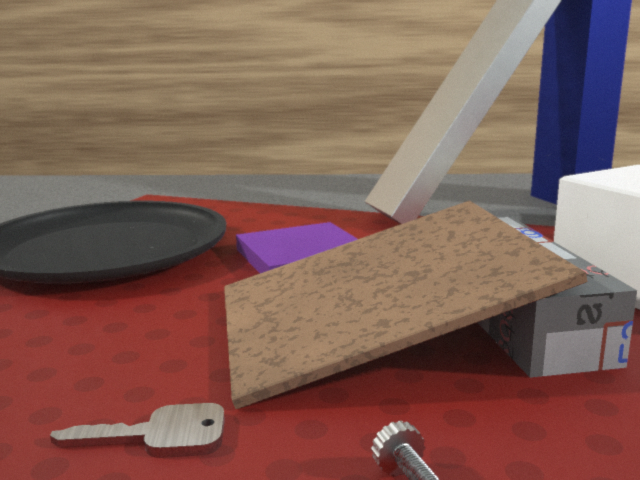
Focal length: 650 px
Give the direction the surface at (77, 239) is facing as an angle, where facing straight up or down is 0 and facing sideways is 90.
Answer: 0 degrees
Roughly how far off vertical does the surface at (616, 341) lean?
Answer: 0 degrees
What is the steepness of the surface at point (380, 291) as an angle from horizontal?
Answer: 16 degrees
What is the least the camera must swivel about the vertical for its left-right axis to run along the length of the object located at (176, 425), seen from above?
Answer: 4 degrees
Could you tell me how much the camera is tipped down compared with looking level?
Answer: 17 degrees
